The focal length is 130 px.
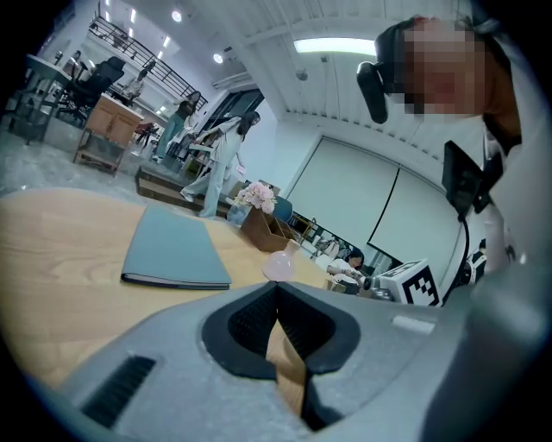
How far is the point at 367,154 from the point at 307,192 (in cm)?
151.8

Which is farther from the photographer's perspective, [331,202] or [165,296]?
[331,202]

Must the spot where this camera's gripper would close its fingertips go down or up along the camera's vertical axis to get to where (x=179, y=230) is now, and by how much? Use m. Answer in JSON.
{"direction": "up", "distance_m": 0.027}

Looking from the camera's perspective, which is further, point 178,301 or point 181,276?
point 181,276

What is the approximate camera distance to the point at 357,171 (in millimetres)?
2213

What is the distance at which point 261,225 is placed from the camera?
45.7cm

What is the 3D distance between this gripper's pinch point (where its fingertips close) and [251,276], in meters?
0.18

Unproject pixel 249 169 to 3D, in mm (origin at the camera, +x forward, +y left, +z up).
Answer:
(2975, 610, 1139)

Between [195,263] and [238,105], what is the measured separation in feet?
22.64

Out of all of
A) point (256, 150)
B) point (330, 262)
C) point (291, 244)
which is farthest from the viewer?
point (256, 150)

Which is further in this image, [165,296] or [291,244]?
[291,244]

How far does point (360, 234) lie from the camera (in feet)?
6.65

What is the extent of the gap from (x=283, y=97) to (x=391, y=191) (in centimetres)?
304.5

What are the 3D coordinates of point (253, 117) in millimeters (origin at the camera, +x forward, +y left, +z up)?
(1435, 286, 1290)

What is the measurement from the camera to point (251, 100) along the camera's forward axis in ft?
14.21

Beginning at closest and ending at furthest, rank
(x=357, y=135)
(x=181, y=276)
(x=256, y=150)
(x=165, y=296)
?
1. (x=165, y=296)
2. (x=181, y=276)
3. (x=357, y=135)
4. (x=256, y=150)

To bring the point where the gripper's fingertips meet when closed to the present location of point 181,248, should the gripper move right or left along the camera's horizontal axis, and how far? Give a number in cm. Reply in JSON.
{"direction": "left", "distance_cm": 16.8}

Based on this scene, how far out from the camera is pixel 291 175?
8.324ft

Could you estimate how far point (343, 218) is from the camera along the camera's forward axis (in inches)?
86.08

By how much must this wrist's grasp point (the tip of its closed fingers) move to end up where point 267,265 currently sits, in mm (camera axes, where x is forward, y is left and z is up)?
(192, 26, -63)

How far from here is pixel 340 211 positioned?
87.75 inches

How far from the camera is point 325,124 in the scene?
2377 mm

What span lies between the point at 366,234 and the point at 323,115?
2621 mm

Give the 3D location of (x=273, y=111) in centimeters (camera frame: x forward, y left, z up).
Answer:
(265.6, 3.3, 256.7)

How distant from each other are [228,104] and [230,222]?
20.923ft

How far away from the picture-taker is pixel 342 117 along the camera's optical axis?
211.5 cm

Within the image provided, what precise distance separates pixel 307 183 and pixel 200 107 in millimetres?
7848
